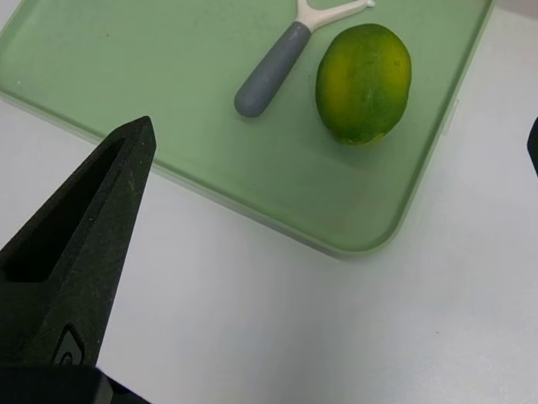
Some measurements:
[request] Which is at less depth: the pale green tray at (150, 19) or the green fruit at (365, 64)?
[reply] It's the green fruit.
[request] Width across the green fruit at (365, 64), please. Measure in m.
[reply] Around 0.061 m, I'd say.
